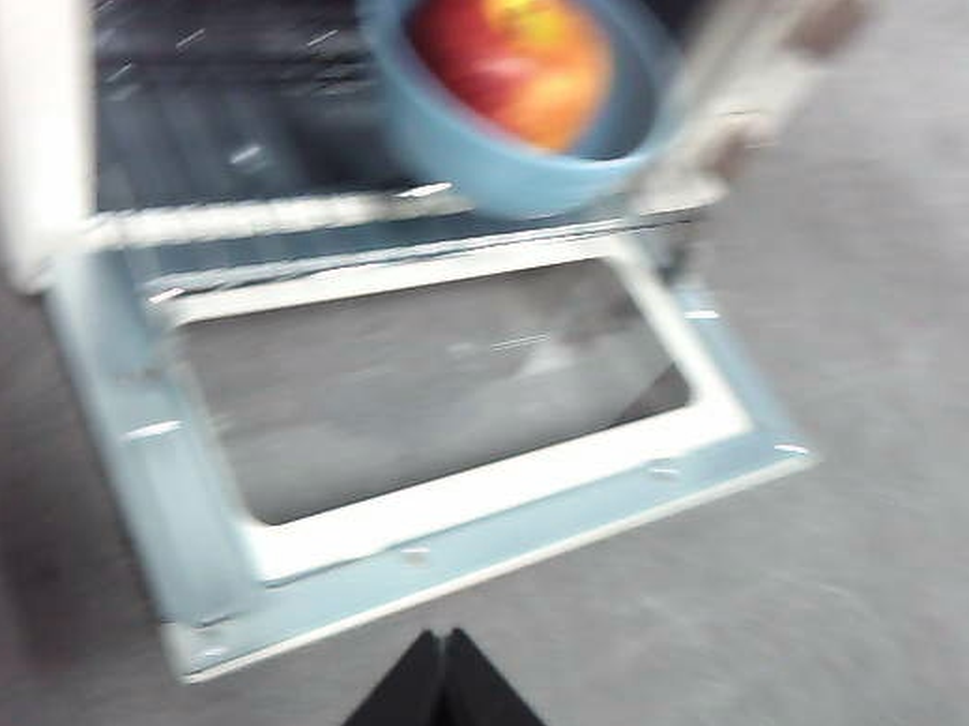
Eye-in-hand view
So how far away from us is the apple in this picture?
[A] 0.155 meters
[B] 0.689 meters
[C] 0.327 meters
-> C
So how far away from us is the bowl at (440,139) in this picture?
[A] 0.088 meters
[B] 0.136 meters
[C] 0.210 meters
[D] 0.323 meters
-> D
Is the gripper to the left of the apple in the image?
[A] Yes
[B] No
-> A
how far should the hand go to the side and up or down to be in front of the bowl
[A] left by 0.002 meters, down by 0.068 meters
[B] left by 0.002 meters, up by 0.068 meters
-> B
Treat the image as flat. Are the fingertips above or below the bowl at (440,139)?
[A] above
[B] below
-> B
